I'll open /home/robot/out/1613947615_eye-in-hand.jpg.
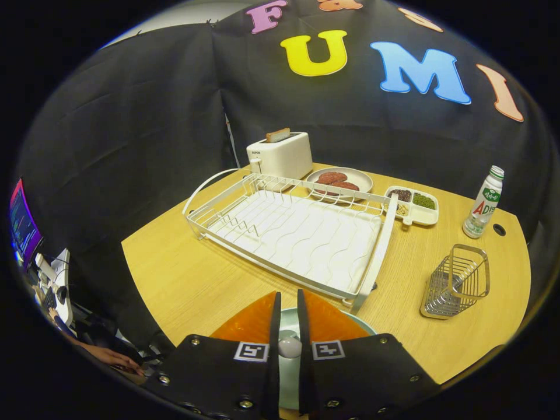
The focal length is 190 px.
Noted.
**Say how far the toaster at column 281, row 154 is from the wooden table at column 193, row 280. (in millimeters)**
410

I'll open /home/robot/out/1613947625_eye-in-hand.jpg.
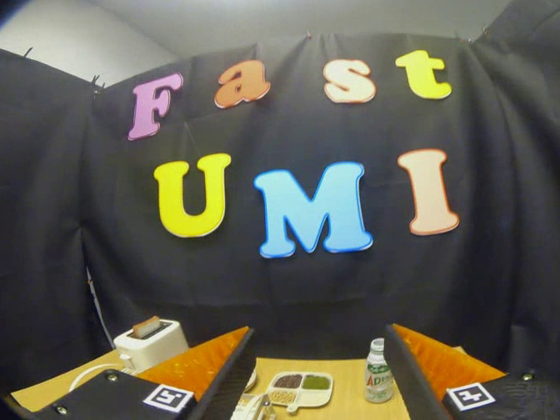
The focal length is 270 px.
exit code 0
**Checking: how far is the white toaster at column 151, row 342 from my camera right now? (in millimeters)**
558

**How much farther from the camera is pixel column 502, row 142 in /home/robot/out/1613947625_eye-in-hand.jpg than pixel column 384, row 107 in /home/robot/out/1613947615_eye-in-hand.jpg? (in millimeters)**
148

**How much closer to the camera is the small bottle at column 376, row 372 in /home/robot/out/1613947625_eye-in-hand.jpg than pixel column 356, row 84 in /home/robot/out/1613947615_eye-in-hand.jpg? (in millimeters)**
94

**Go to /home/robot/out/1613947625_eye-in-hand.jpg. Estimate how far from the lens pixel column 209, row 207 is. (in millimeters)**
876

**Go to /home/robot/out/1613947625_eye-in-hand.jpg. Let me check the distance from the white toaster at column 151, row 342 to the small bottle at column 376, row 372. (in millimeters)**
537

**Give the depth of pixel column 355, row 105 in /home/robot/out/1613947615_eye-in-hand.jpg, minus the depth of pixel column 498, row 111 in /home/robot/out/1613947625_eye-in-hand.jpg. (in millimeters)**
-98

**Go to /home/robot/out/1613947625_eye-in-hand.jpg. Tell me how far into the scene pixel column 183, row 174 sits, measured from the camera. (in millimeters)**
906

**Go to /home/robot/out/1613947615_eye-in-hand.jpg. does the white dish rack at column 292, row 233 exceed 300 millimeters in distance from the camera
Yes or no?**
Yes

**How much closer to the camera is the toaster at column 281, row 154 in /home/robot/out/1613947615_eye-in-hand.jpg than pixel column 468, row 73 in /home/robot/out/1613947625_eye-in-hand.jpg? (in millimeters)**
230

